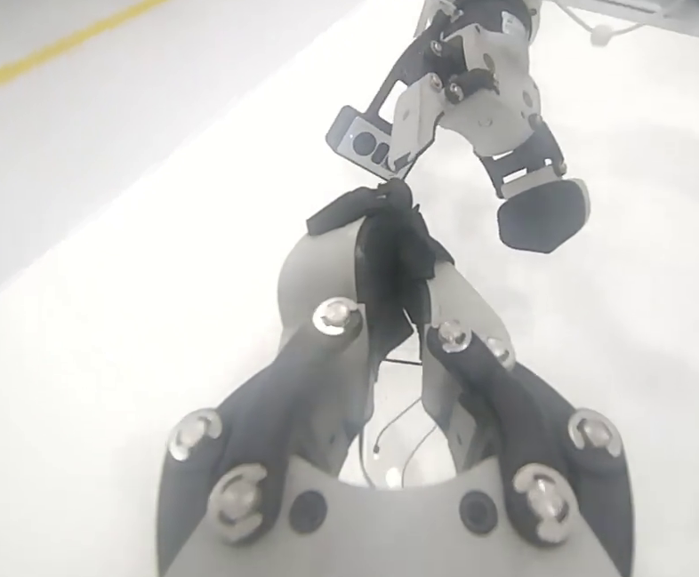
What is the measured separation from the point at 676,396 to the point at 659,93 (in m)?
0.419

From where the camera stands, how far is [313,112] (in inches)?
19.02

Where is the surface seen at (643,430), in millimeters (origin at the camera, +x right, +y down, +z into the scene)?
(221, 104, 288)

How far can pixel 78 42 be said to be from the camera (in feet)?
5.850

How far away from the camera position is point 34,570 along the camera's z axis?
0.301 metres

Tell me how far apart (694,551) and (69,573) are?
38.9 cm

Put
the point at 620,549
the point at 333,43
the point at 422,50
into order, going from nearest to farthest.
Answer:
the point at 620,549
the point at 422,50
the point at 333,43

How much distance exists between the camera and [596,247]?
1.184ft

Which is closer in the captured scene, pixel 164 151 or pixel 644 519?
pixel 644 519

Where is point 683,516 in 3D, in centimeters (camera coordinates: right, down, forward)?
(22.5, 14.9, 26.4)

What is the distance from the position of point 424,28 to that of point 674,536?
0.377 m

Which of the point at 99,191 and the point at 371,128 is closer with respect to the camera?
the point at 371,128

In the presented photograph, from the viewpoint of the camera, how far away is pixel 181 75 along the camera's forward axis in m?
1.620

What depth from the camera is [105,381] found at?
35.3 cm

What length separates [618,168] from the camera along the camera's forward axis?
40.4cm

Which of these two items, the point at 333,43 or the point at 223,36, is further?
the point at 223,36

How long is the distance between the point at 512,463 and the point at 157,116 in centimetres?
175.4

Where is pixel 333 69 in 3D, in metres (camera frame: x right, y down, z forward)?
(-0.020, -0.309, 0.521)

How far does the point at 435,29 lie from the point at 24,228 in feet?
4.879

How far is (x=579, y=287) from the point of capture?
0.344m

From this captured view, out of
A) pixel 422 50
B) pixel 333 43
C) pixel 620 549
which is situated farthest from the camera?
pixel 333 43

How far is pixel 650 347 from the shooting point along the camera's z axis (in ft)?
1.029

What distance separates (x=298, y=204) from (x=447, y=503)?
37.8 cm
